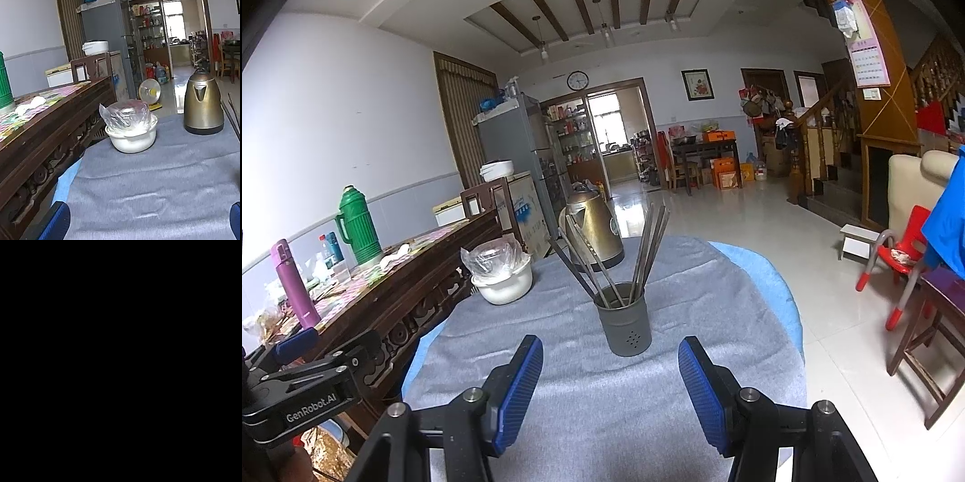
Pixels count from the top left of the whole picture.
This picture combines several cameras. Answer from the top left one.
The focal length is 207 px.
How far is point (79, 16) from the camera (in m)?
2.53
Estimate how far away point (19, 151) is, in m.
0.45
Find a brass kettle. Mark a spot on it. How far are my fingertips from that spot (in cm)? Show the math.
Where the fingertips would meet: at (148, 199), depth ≈ 13.1 cm
Brass kettle: at (203, 104), depth ≈ 66.9 cm
Ahead = object depth − fingertip depth = 66.9 − 13.1 = 53.8 cm
Right of the fingertips ≈ 18.7 cm
Down from the fingertips ≈ -17.6 cm
Total distance = √(ahead² + right² + down²) = √(53.8² + 18.7² + (-17.6)²) = 59.6 cm
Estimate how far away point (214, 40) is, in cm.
388.4
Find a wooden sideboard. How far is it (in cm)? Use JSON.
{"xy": [15, 157], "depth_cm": 43.2}
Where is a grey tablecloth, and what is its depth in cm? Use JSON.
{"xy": [166, 218], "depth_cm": 41.7}
